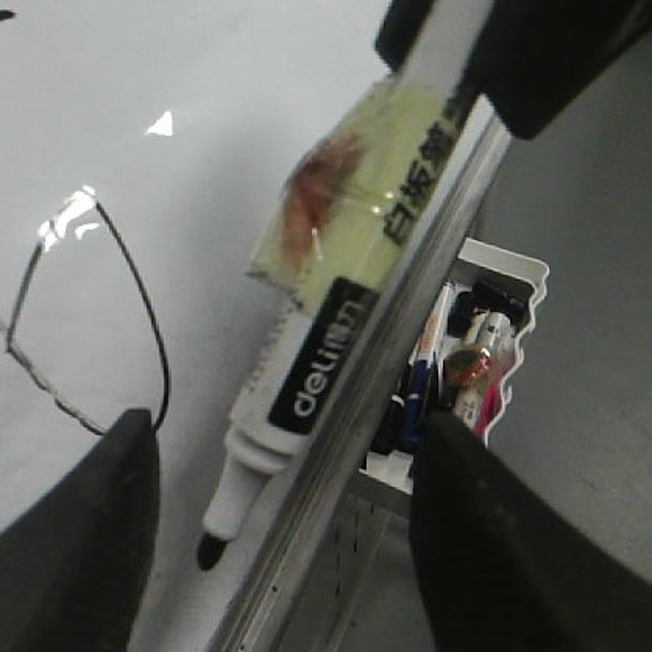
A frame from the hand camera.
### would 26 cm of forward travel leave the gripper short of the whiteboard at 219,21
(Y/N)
N.

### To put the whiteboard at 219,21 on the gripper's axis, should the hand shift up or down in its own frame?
Up.

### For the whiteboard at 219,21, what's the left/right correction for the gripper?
0.9 in to the left.

